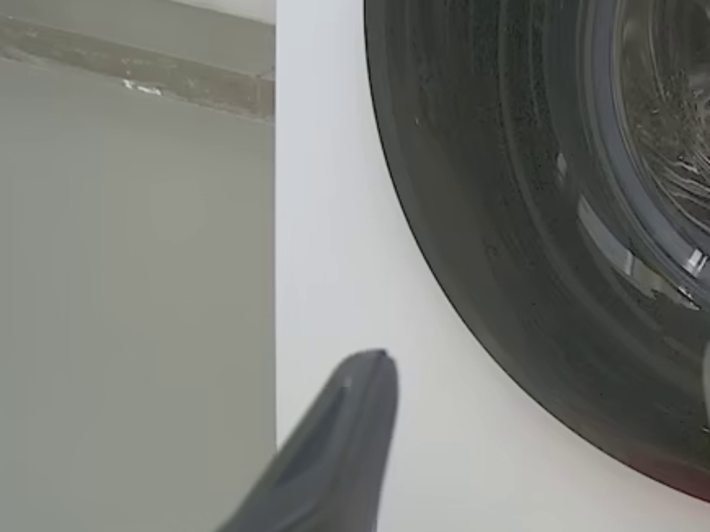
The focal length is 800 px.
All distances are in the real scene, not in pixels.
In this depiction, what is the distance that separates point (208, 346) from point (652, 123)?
1.795 ft

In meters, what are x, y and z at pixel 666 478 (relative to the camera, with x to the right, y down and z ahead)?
(0.156, 0.111, 0.384)

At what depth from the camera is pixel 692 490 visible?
0.382 metres

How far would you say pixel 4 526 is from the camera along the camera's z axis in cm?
64.1

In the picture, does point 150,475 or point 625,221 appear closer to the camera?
point 625,221

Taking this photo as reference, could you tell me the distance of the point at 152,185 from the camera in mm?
1065

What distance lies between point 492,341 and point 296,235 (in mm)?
121

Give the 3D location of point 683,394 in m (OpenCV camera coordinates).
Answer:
(0.155, 0.064, 0.360)

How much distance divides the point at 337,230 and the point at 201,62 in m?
0.893

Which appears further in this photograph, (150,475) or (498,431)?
(150,475)

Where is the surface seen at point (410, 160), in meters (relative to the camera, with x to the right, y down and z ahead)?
(0.025, -0.045, 0.352)

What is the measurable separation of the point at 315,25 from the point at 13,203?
2.408 feet

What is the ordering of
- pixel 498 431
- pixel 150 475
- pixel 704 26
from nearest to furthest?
pixel 704 26, pixel 498 431, pixel 150 475

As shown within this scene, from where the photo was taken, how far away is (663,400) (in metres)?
0.363

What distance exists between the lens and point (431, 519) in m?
0.518

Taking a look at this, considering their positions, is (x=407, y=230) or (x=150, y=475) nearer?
(x=407, y=230)

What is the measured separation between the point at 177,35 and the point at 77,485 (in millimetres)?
819

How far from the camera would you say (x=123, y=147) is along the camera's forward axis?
1.143m

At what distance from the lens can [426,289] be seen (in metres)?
0.421

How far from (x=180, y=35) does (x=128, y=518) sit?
0.857m

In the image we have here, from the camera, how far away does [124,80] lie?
1323mm

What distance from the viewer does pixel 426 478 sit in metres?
0.499

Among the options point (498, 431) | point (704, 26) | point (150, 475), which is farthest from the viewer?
point (150, 475)
